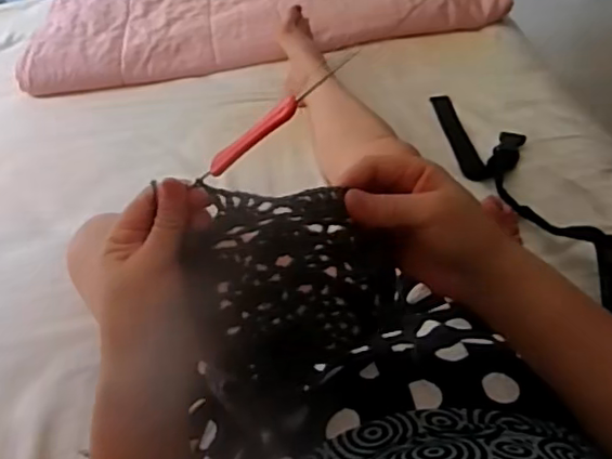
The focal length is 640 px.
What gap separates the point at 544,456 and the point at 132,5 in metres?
1.25

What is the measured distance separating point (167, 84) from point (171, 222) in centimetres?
92.8

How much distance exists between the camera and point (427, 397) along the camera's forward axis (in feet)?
1.30

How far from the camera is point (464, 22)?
121.2cm

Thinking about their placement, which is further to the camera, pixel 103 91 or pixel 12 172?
pixel 103 91

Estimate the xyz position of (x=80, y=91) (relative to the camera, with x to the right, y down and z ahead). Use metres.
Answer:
(-0.418, -0.257, 1.206)

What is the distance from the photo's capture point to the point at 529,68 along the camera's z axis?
3.617 feet

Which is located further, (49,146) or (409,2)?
(409,2)

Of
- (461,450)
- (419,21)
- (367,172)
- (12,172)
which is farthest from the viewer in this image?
(419,21)

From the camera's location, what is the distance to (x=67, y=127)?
113.0 centimetres

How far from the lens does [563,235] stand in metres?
0.73

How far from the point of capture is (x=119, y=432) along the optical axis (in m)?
0.35

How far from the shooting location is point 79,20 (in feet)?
4.28

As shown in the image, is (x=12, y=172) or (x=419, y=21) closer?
(x=12, y=172)

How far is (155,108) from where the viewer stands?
3.842ft

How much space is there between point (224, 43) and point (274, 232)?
0.94m

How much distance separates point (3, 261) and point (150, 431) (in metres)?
0.64

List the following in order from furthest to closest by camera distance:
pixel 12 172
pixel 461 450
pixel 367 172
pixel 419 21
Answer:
1. pixel 419 21
2. pixel 12 172
3. pixel 367 172
4. pixel 461 450

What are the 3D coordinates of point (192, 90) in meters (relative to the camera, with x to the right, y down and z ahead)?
(-0.213, -0.262, 1.210)

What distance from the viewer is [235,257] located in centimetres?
36.6

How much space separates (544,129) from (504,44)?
0.30 metres

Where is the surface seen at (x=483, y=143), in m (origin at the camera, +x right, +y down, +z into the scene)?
(0.262, -0.127, 0.935)

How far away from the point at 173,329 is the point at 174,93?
2.993ft
